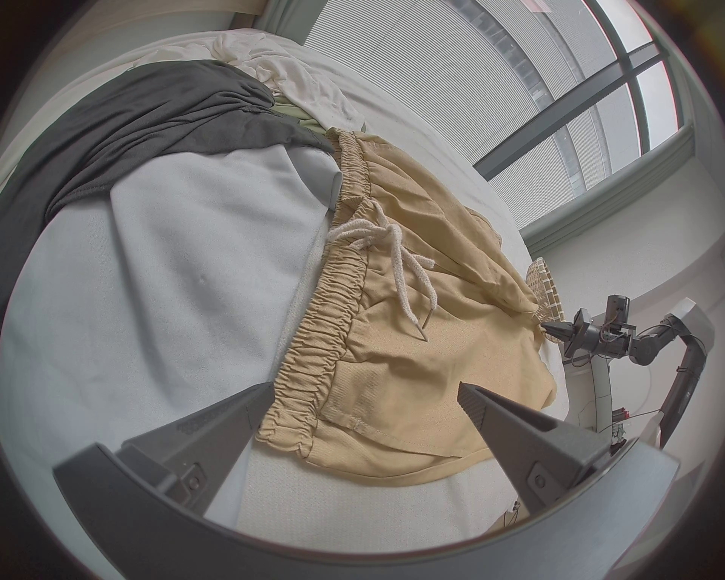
the spot at 467,355 z-depth (centimeters): 19
the spot at 304,457 z-depth (centimeters): 8
the spot at 433,363 z-depth (centimeters): 14
the spot at 188,230 z-depth (centimeters): 8
the spot at 525,289 z-depth (centimeters): 29
the spot at 495,275 z-depth (centimeters): 23
the spot at 269,175 distance from lens (centimeters): 12
true distance the spot at 188,230 to the spot at 525,289 (centimeters): 44
